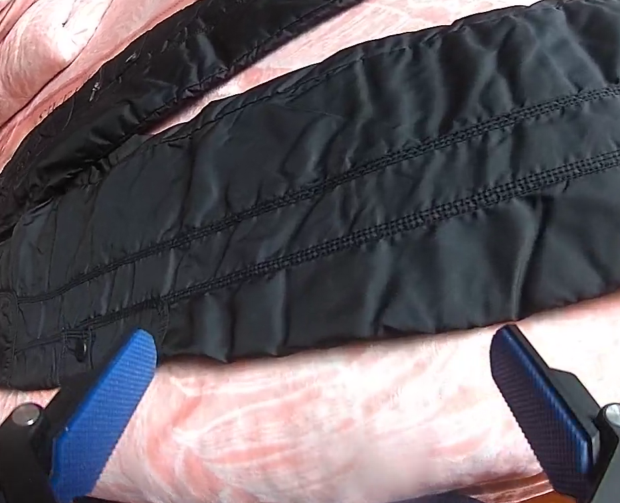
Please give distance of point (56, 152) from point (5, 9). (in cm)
56.1 centimeters

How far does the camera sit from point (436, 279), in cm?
17.8 centimeters

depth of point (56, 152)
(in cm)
39.4 centimeters

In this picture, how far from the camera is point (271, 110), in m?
0.276 meters

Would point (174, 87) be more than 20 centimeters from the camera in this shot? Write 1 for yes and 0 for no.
1

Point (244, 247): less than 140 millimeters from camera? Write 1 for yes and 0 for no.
0

